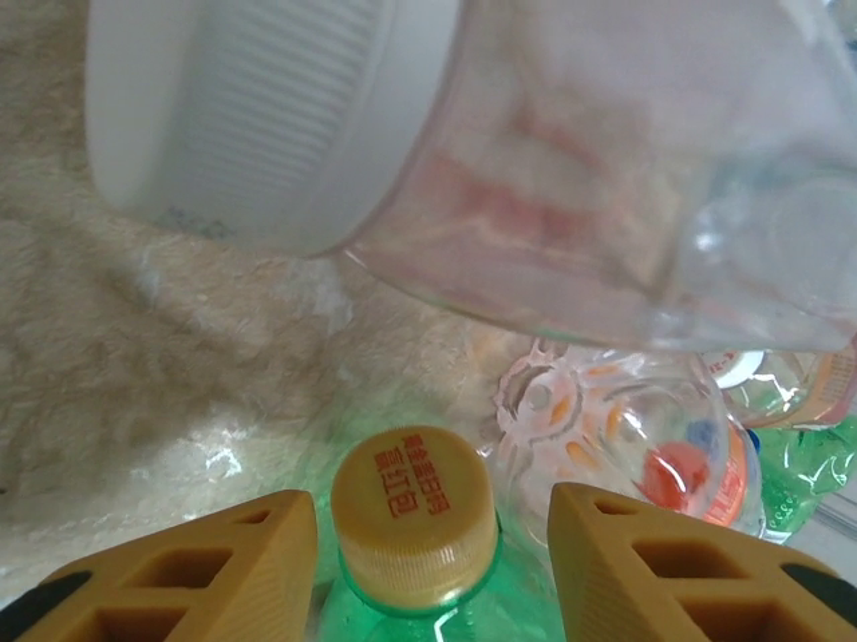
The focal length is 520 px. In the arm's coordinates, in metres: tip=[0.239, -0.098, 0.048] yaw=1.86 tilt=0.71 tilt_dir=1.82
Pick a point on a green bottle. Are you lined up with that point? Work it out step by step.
Green bottle: at (411, 514)
Spot straight below the gripper: (328, 416)
Error right in the image ≈ -0.007 m (measured in the arm's xy plane; from this camera angle, the point appears right of the landing spot)
Error up in the image ≈ 0.006 m (measured in the arm's xy plane; from this camera angle, the point appears below the landing spot)
Image right, in the arm's axes = (cos(yaw), sin(yaw)) = (cos(1.86), sin(1.86)) = (-0.285, 0.958)
Image up, in the arm's axes = (-sin(yaw), cos(yaw)) = (-0.958, -0.285)
Move = error right * image right + error up * image up = -0.007 * (-0.285, 0.958) + 0.006 * (-0.958, -0.285) = (-0.004, -0.008) m
Target = tip + move = (0.239, -0.098) + (-0.004, -0.008) = (0.235, -0.106) m
Length of the move = sqrt((-0.004)^2 + (-0.008)^2) = 0.009 m
Lined up (within 0.02 m)? 0.009 < 0.02, so yes
